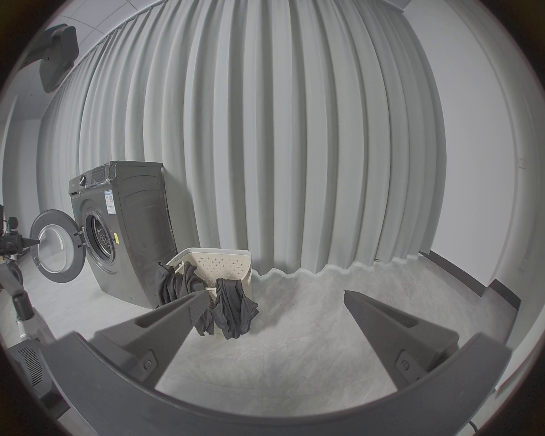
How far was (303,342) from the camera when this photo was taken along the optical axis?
0.547 m

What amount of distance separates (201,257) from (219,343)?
449mm

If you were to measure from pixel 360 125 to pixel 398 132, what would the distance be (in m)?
0.350

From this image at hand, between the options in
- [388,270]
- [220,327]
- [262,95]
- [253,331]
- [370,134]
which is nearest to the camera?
[220,327]

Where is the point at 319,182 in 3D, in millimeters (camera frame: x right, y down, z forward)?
(289, -221, 870)

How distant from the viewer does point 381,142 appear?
0.790 metres

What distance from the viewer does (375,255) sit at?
42.23 inches

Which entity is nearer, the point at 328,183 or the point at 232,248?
the point at 328,183

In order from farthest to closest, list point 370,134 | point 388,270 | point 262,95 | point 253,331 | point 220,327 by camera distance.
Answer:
1. point 388,270
2. point 370,134
3. point 262,95
4. point 253,331
5. point 220,327

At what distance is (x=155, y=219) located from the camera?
0.756m

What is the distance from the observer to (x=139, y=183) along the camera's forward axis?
613mm

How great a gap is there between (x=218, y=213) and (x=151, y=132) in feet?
2.614

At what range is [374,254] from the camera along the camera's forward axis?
0.998 m

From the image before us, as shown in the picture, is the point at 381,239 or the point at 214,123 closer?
the point at 214,123

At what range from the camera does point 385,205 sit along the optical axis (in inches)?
34.82

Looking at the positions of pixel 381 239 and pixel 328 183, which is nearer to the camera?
pixel 328 183

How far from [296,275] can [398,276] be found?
0.836 metres

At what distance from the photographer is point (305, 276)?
1.039m

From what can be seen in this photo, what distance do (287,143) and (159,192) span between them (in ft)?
2.799

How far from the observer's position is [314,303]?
77.5 centimetres

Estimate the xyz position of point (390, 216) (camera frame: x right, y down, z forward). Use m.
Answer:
(0.905, -0.010, 0.948)

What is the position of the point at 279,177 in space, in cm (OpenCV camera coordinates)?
(4.1, -25.3, 90.5)

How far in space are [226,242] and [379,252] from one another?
4.037 feet
